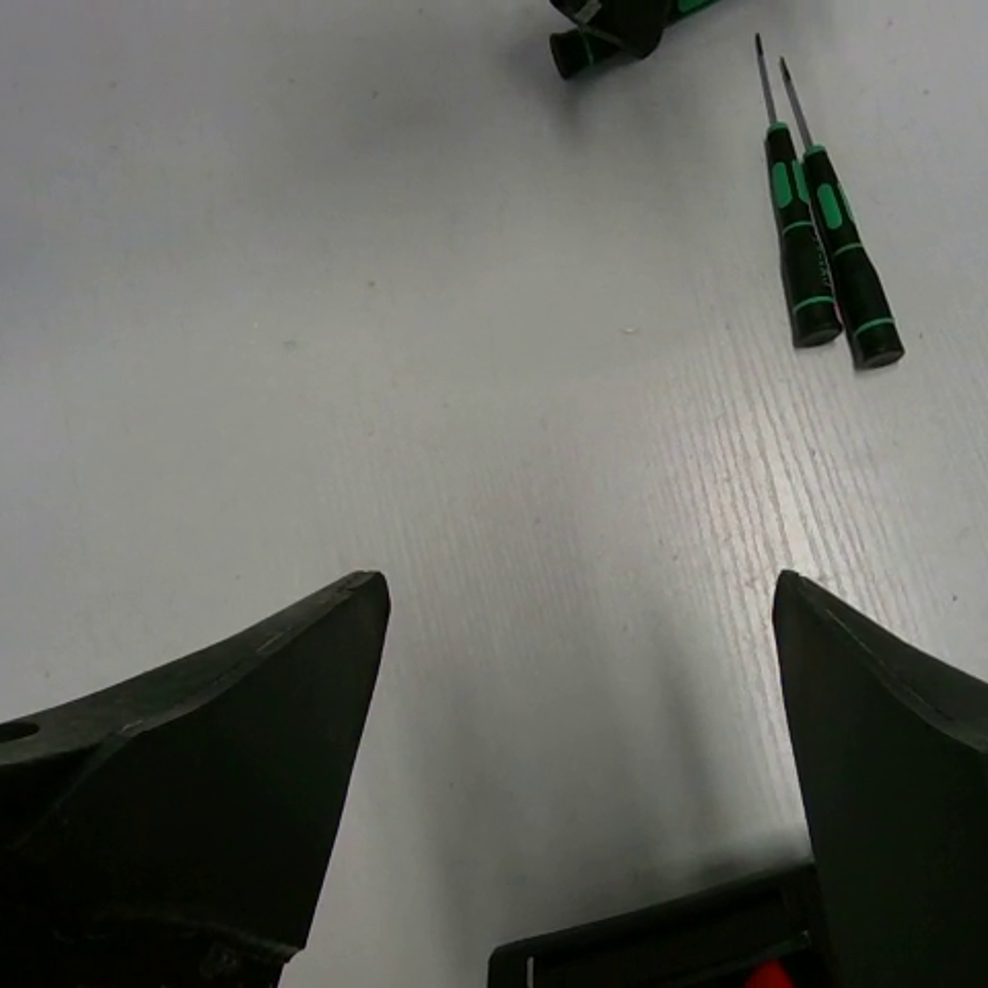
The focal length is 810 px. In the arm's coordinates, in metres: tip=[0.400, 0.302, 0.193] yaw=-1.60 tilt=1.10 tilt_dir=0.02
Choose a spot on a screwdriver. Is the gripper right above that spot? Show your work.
Screwdriver: at (865, 309)
Where the gripper would land: (634, 640)
Error right in the image: about 0.092 m
Error up in the image: about 0.128 m
Image right, in the arm's axes = (cos(yaw), sin(yaw)) = (cos(-1.60), sin(-1.60)) = (-0.029, -1.000)
Image up, in the arm's axes = (-sin(yaw), cos(yaw)) = (1.000, -0.029)
Move = error right * image right + error up * image up = 0.092 * (-0.029, -1.000) + 0.128 * (1.000, -0.029) = (0.125, -0.096) m
Target = tip + move = (0.400, 0.302) + (0.125, -0.096) = (0.525, 0.206) m
Distance to move = sqrt(0.125^2 + (-0.096)^2) = 0.158 m
Lined up (within 0.02 m)? 0.158 >= 0.02, so no
